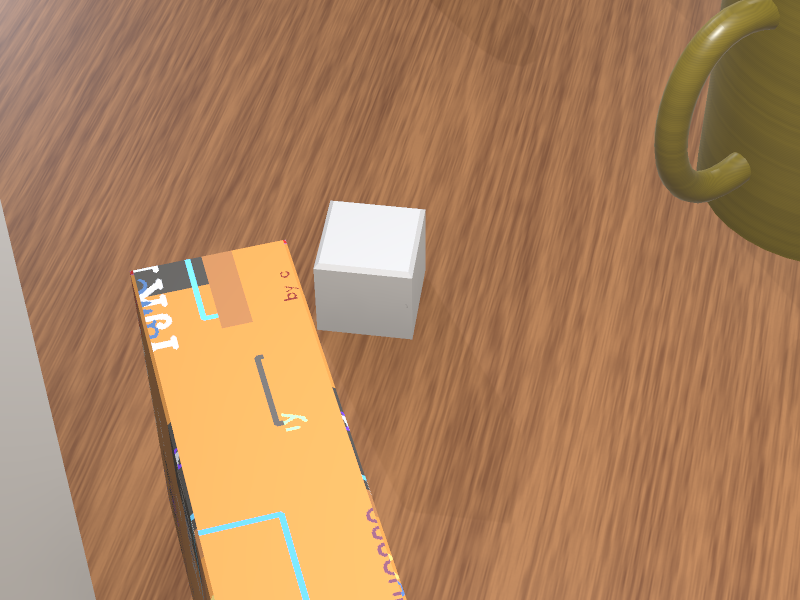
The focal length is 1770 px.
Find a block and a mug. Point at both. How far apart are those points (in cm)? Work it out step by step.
Block: pixel (370, 269), depth ≈ 52.2 cm
Mug: pixel (739, 122), depth ≈ 54.5 cm
Gap across the image ≈ 12.2 cm
Depth gap = 54.5 - 52.2 = 2.3 cm
Distance = √(gap across the image² + depth gap²) = √(12.2² + 2.3²) = 12.4 cm
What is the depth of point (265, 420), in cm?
39.9
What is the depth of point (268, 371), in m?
0.41
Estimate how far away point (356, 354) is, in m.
0.54
